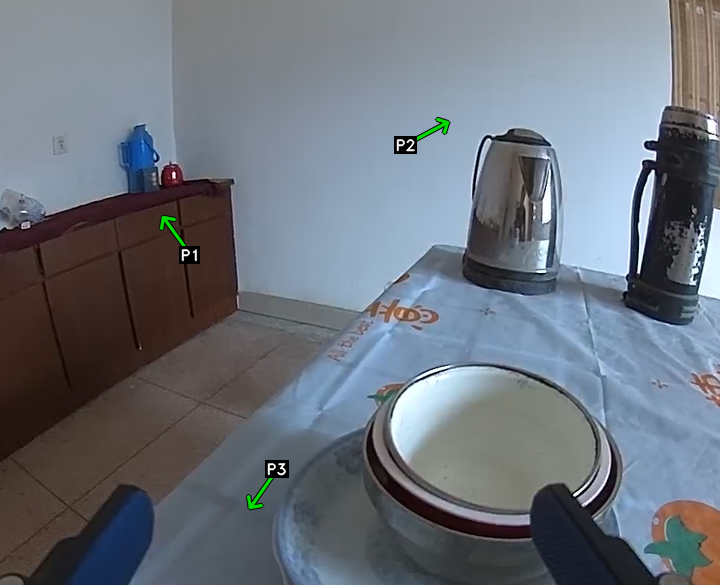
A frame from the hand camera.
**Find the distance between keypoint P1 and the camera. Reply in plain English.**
Keypoint P1 sits about 2.04 meters away.

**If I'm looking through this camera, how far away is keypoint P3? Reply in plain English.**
Maybe 0.27 meters.

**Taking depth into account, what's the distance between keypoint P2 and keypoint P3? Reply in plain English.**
Estimated: 1.93 meters.

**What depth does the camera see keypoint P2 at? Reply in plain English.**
Roughly 1.91 meters.

